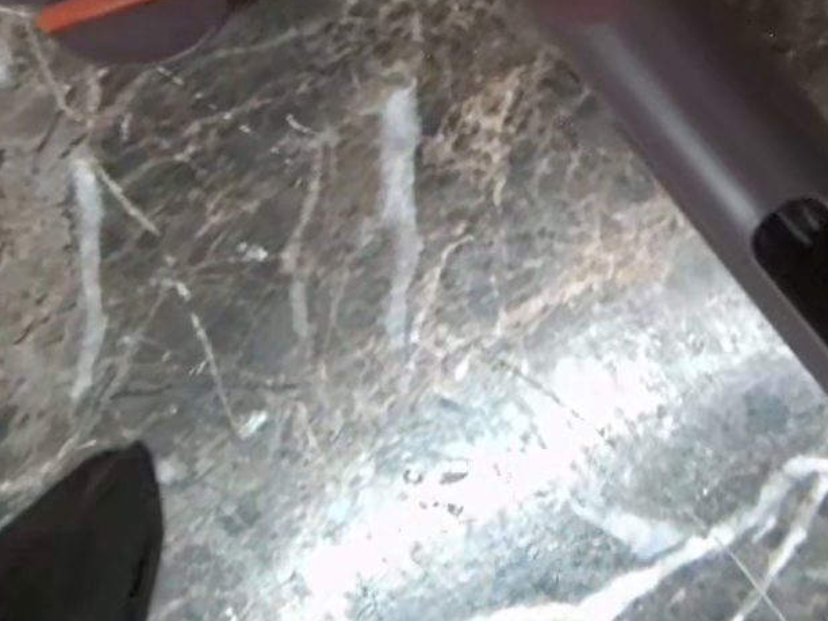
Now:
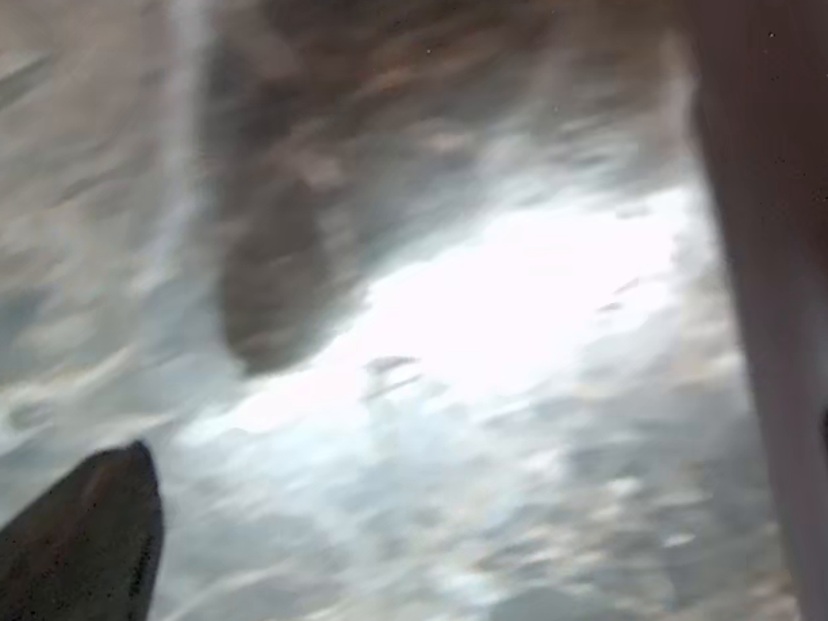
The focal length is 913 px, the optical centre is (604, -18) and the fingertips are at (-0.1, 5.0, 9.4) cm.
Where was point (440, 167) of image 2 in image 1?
[257, 272]
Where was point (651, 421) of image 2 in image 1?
[423, 422]
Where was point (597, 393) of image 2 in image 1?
[383, 407]
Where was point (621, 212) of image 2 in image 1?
[371, 280]
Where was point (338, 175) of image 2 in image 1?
[193, 290]
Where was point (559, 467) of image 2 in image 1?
[372, 468]
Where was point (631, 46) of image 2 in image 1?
[355, 174]
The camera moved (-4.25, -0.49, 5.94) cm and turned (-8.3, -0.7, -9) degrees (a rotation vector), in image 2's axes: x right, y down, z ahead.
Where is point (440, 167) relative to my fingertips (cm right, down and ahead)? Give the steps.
In image 1: (257, 272)
Lens distortion: small
Corrected for the turn = (257, 272) rotated by (8.3, 0.7, 9) degrees = (250, 77)
Disparity in x = 250 - 440 = -190 px
Pixels from centre = 250 - 604 = -354 px
Depth = (focal length · move right - pixels from centre · move ahead) / disparity = (913 · (-4.25) - (-354) · 5.94) / (-190) = (-3880.25 - (-2102.76)) / (-190) = -1777.49 / (-190) = 9.4 cm
Right of the camera = (x - centre x) · depth / focal length = (440 - 604) · 9.4 / 913 = -1.7 cm
Down from the camera = (y - centre y) · depth / focal length = (167 - (-18)) · 9.4 / 913 = 1.9 cm
Offset = (right, down, depth) - fingertips = (-1.7, 1.9, 9.4) - (-0.1, 5.0, 9.4) = (-1.6, -3.1, 0.0) cm
Between the fingers? no
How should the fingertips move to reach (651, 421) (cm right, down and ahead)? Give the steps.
In image 1: (423, 422)
Lens distortion: small
Corrected for the turn = (423, 422) rotated by (8.3, 0.7, 9) degrees = (391, 238)
Disparity in x = 391 - 651 = -260 px
Pixels from centre = 391 - 604 = -213 px
Depth = (focal length · move right - pixels from centre · move ahead) / disparity = (913 · (-4.25) - (-213) · 5.94) / (-260) = (-3880.25 - (-1265.22)) / (-260) = -2615.03 / (-260) = 10.1 cm
Right of the camera ≈ 0.5 cm
Down from the camera ≈ 4.5 cm
Offset = (right, down, depth) - fingertips = (0.5, 4.5, 10.1) - (-0.1, 5.0, 9.4) = (0.6, -0.5, 0.7) cm
Between the fingers? maybe
